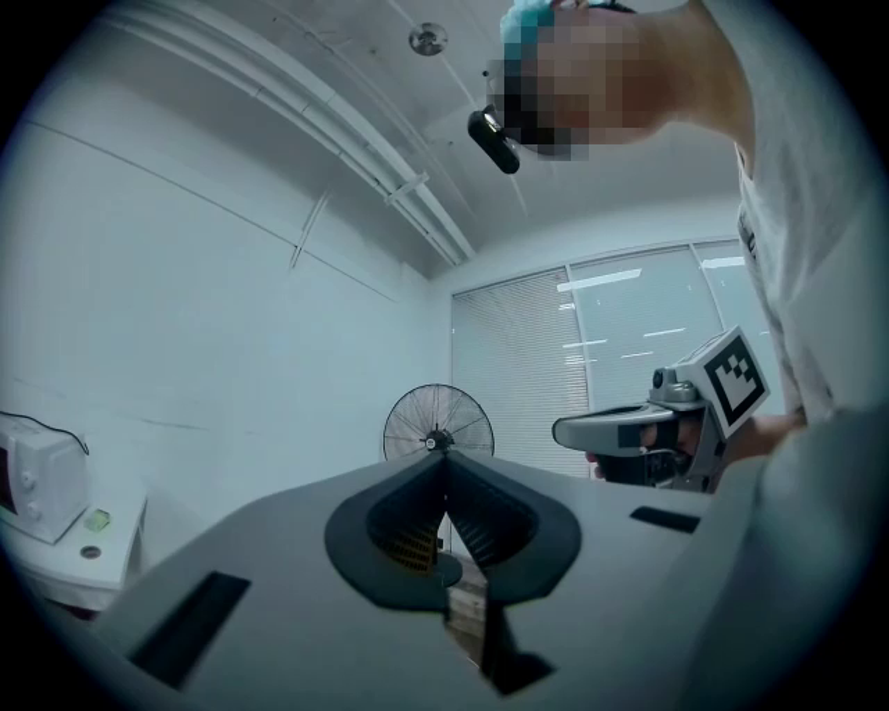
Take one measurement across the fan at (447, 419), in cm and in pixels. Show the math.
Actual span ≈ 69.0 cm
Endpoints: (386, 423), (486, 418)
Span in the image = √((486 - 386)² + (423 - 418)²) = 100 px
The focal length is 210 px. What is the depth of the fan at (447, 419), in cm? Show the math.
Depth = focal length × actual span / span in the image = 210 × 69.0 / 100 = 144.9 cm
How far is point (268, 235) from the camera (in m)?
0.940
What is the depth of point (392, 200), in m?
1.401
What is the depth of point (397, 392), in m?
1.745
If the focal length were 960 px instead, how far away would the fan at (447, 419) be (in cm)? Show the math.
Depth = focal length × actual span / span in the image = 960 × 69.0 / 100 = 662.4 cm
